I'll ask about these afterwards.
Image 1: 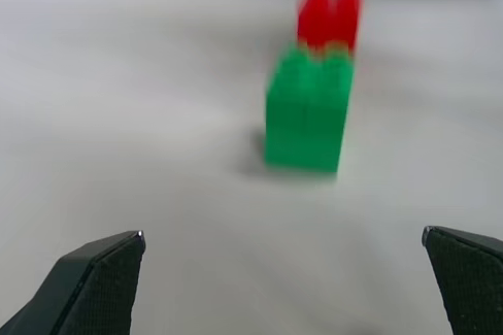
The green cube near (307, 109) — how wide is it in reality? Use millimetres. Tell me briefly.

Roughly 31 millimetres.

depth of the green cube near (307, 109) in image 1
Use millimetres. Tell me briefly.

Roughly 155 millimetres.

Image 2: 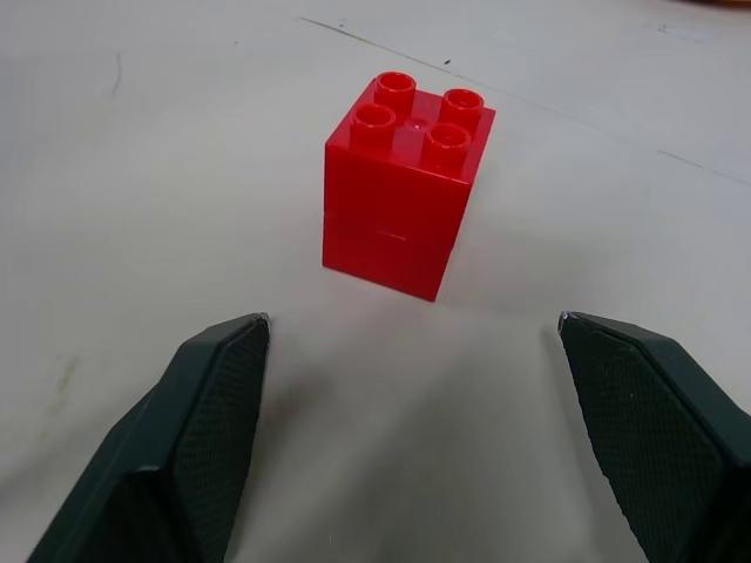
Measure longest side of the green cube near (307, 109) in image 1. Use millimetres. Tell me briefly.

I'd put the green cube near (307, 109) in image 1 at 48 millimetres.

